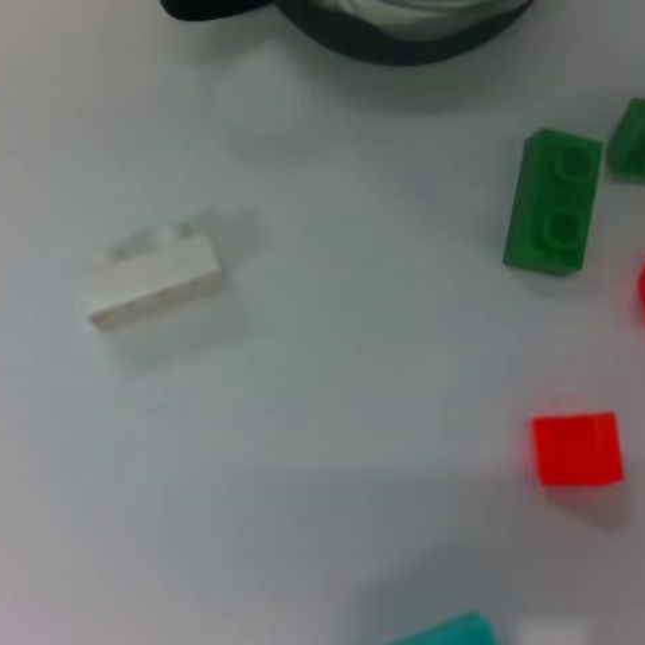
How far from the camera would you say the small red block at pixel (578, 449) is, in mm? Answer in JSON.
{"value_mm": 187}
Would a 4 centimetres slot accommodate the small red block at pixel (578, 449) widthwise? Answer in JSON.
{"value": true}
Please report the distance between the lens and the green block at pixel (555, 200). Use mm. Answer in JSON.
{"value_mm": 197}
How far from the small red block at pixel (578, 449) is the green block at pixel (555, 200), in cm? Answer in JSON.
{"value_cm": 5.9}
